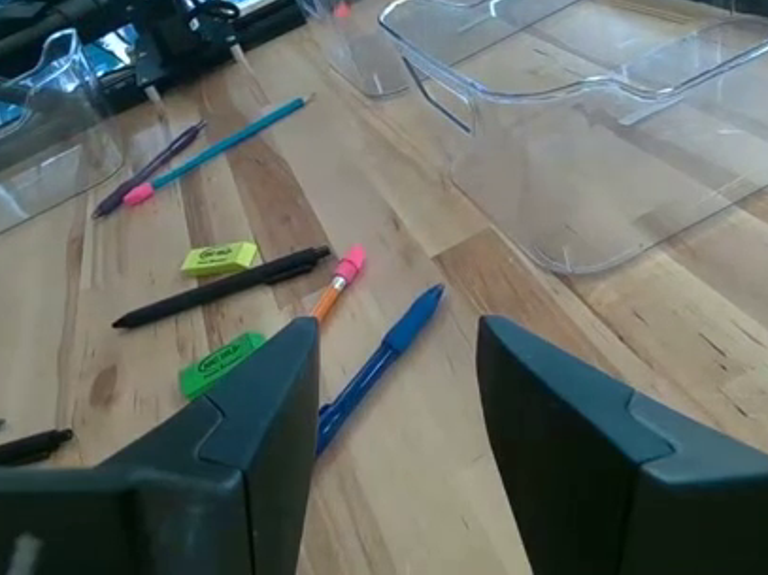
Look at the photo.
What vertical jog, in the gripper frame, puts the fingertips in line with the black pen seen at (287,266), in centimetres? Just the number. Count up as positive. -8.9
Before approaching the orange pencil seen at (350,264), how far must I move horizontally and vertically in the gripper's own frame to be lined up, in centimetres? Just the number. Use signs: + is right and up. -1.0, -8.1
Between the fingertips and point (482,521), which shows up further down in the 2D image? Point (482,521)
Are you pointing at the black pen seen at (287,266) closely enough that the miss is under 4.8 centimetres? No
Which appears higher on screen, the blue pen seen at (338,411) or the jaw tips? The jaw tips
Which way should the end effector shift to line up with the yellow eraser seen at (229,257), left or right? left
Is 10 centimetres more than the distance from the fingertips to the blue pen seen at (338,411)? No
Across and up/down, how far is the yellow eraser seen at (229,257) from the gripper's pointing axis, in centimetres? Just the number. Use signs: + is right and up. -8.7, -9.5
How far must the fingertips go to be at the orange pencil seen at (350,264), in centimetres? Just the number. 23.7
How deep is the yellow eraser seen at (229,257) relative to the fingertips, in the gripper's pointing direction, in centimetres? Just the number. 26.7
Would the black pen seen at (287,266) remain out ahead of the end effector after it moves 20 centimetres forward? Yes
